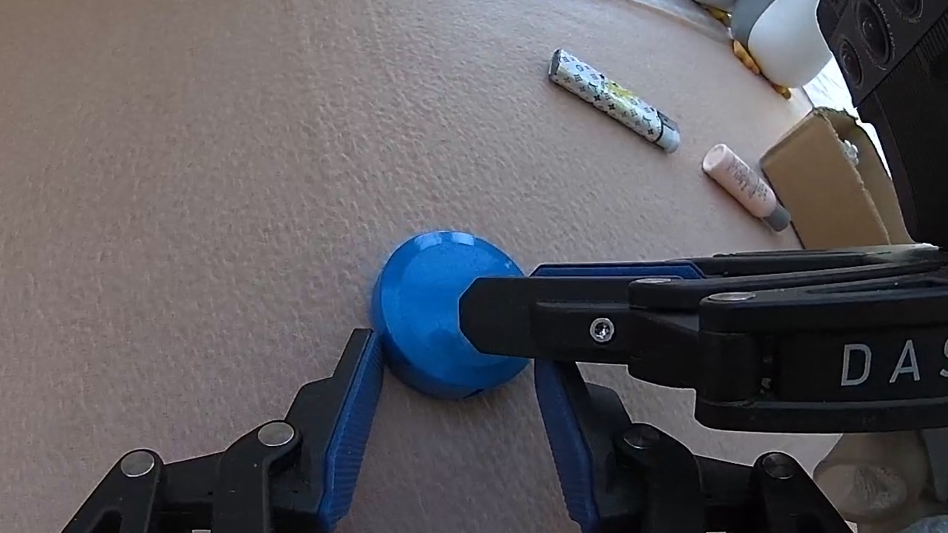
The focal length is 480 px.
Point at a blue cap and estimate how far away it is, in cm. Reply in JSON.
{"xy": [423, 281], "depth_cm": 13.3}
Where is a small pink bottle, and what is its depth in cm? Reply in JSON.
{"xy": [725, 168], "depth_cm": 24.7}
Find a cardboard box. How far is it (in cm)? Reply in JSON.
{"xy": [837, 203], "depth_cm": 24.8}
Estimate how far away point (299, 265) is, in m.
0.135
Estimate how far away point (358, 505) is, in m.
0.107
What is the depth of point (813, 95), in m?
0.547
